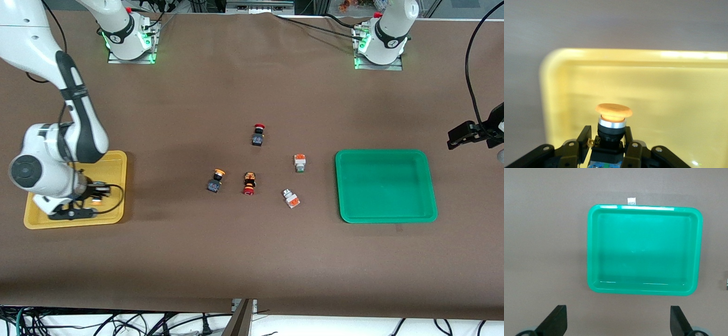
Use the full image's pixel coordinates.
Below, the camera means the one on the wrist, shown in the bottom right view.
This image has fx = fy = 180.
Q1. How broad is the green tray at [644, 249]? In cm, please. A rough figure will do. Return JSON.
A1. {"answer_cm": 33}

